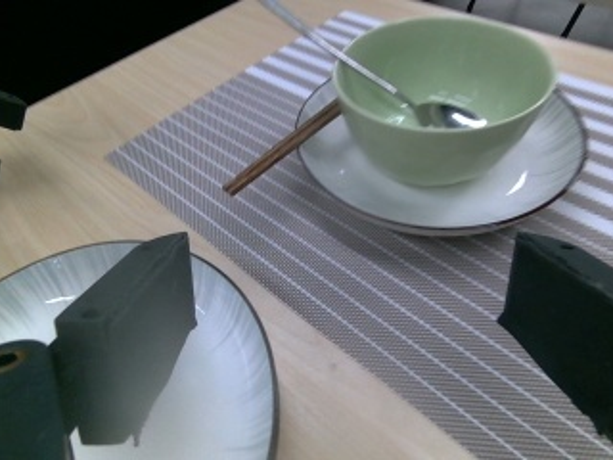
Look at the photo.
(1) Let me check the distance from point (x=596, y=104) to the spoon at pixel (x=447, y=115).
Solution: They're about 0.138 m apart.
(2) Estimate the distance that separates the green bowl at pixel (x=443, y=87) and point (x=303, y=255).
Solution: It's about 0.155 m.
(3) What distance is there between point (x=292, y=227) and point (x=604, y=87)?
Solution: approx 0.273 m
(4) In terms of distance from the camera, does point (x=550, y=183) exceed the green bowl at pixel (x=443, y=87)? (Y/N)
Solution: N
